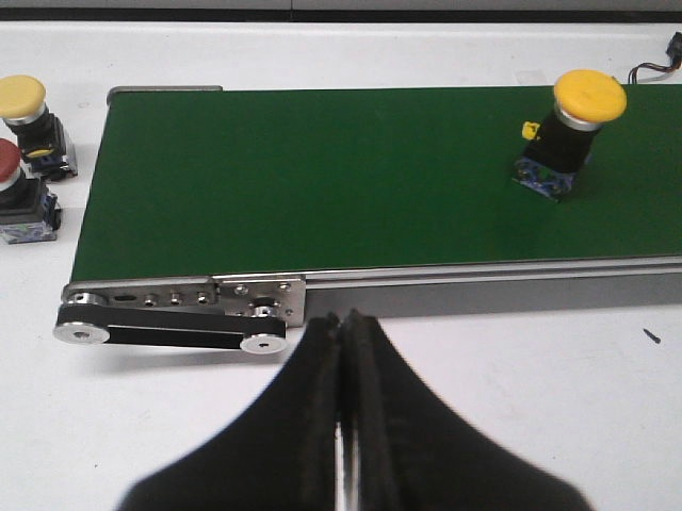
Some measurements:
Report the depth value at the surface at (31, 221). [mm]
Roughly 358 mm.
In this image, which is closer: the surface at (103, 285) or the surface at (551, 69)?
Pretty sure it's the surface at (103, 285).
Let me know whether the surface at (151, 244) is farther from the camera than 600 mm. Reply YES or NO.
NO
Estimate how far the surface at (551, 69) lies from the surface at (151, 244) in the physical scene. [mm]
It's about 415 mm.
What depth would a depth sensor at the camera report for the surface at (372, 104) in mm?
373 mm.
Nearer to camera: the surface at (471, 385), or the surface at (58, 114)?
Pretty sure it's the surface at (471, 385).
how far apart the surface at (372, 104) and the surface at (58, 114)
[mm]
My estimate is 272 mm.
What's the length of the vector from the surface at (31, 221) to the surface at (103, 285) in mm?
Looks like 116 mm.
